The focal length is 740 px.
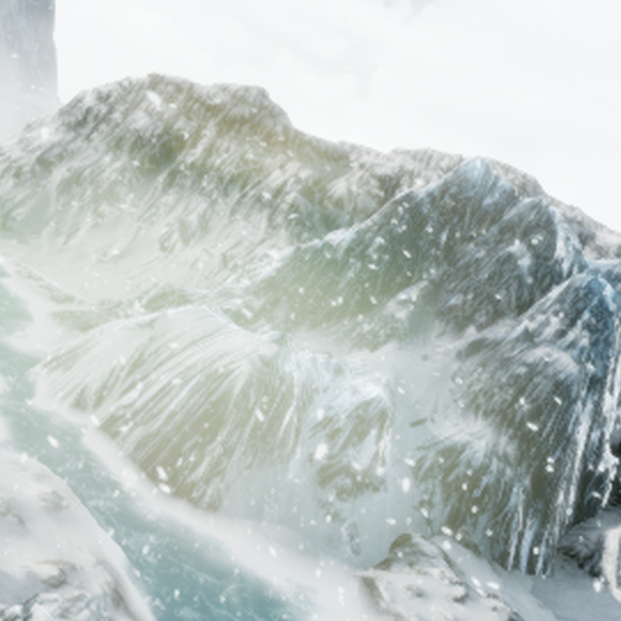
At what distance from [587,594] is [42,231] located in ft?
34.5

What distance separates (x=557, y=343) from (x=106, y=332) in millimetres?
6728

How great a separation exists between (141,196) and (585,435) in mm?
9362

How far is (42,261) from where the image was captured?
1312 centimetres

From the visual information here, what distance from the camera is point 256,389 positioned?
756cm

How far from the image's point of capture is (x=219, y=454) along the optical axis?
7.18m

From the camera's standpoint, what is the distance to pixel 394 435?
9553 mm

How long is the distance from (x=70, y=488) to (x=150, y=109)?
1185 cm

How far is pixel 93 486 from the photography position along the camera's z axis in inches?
276

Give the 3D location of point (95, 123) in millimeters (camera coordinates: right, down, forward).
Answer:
(-4909, -4265, 15817)

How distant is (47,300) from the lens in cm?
1119

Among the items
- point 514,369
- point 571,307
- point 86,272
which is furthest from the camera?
point 86,272

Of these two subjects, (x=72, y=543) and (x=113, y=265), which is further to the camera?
(x=113, y=265)

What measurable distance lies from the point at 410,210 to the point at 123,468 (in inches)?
310

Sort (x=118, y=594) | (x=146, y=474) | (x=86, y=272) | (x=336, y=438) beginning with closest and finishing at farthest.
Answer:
1. (x=118, y=594)
2. (x=146, y=474)
3. (x=336, y=438)
4. (x=86, y=272)

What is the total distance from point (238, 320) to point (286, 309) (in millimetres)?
907

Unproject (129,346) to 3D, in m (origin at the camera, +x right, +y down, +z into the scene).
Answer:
(-2.06, 0.36, 8.28)

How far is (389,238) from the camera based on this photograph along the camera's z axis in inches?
507

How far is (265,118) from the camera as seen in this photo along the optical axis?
666 inches

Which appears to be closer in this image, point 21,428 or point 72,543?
point 72,543

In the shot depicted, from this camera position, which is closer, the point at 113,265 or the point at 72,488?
the point at 72,488

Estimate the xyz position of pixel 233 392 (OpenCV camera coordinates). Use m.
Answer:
(-0.79, 0.75, 7.41)

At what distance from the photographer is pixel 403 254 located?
12933 mm
